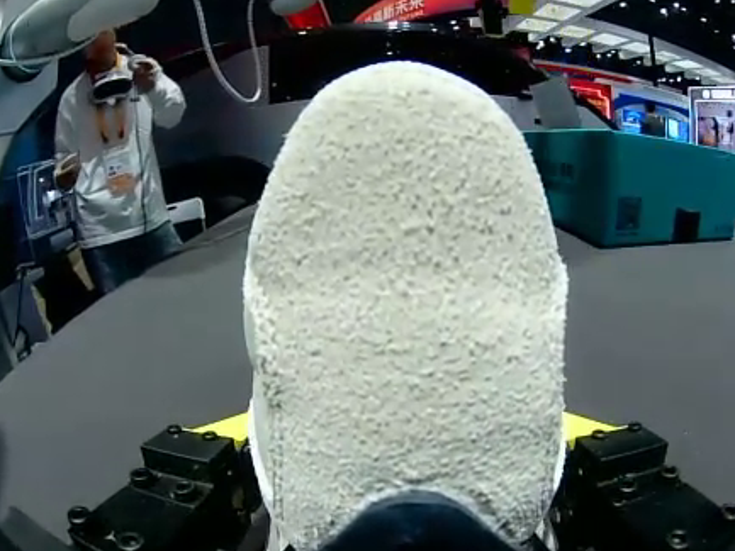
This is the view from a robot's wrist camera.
depth gap the spot at pixel (197, 133) vs the spot at pixel (650, 419):
2.28 metres.
sensor-to-spot at pixel (221, 33) distance:
2.65 metres.
estimated depth of the spot at pixel (381, 209):
0.05 metres.
the spot at pixel (318, 33) z distance from camera:
2.23 metres.
